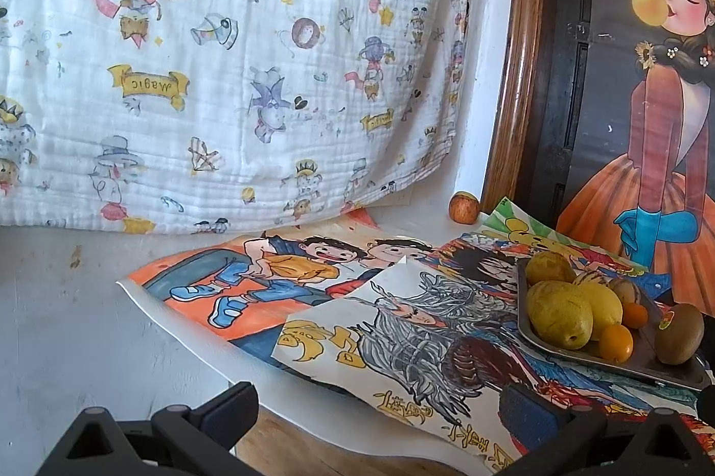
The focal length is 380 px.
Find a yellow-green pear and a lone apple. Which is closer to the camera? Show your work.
Yellow-green pear: at (559, 314), depth: about 28.1 cm
Lone apple: at (463, 208), depth: about 73.8 cm
Depths: 28.1 < 73.8
Closer: yellow-green pear
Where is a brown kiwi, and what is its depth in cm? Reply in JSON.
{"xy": [677, 333], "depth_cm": 27.2}
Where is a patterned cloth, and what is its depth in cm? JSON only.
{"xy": [197, 82], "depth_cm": 25.2}
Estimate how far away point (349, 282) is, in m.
0.363
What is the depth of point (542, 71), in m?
0.850
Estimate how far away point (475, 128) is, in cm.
80.1
